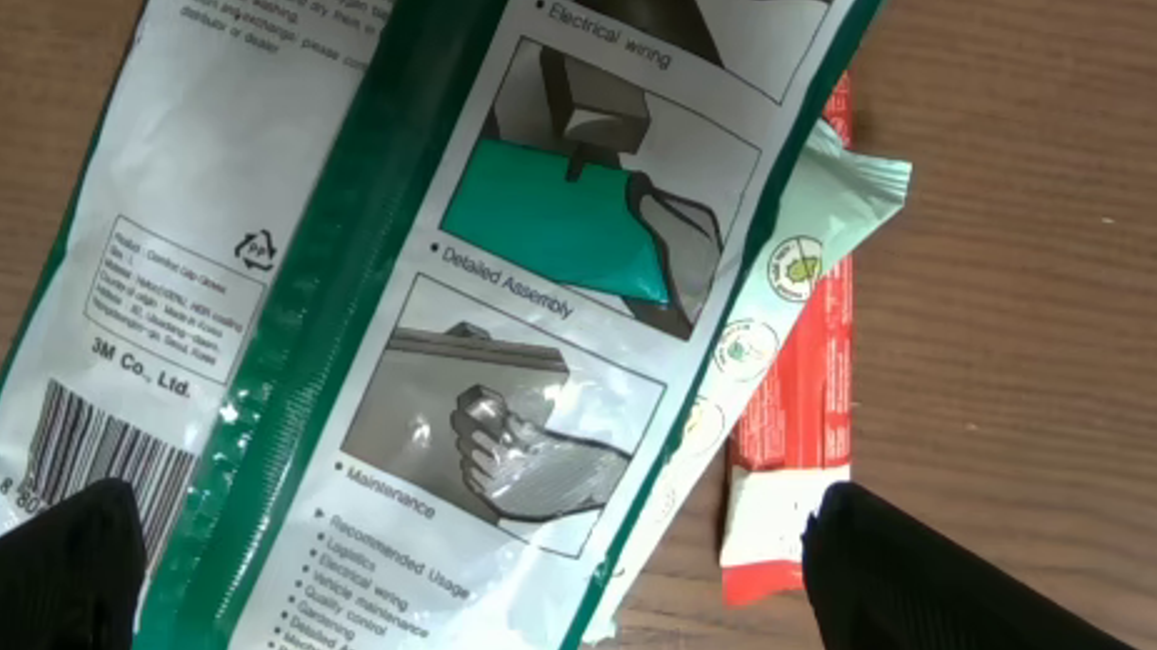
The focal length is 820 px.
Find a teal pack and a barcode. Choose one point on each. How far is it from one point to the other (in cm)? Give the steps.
Teal pack: at (366, 341), depth ≈ 15.4 cm
Barcode: at (88, 448), depth ≈ 16.5 cm
Offset in the image plane ≈ 6.3 cm
Depth offset = 16.5 − 15.4 = 1.1 cm
Straight-line distance = √(offset in the image plane² + depth offset²) = √(6.3² + 1.1²) = 6.4 cm
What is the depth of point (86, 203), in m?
0.167
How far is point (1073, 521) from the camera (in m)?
0.201
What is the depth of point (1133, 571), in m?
0.204
